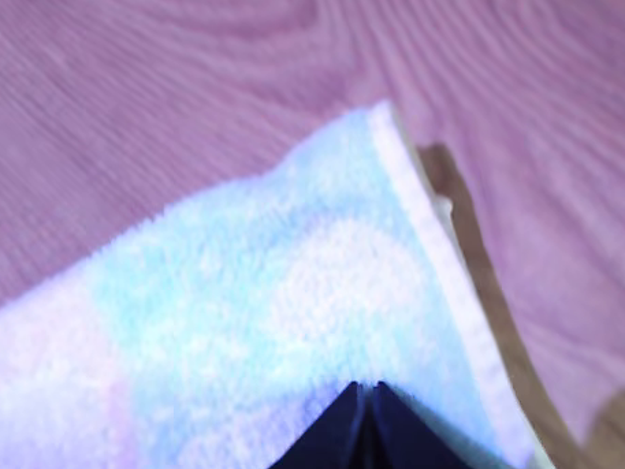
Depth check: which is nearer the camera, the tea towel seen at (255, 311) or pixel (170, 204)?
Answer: The tea towel seen at (255, 311)
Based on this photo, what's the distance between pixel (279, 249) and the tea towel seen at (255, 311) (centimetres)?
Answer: 1.5 cm
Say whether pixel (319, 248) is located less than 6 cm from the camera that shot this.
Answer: No
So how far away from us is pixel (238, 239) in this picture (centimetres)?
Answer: 14.9 cm
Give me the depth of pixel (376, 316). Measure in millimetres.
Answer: 134 mm
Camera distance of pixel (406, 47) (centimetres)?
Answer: 17.3 cm
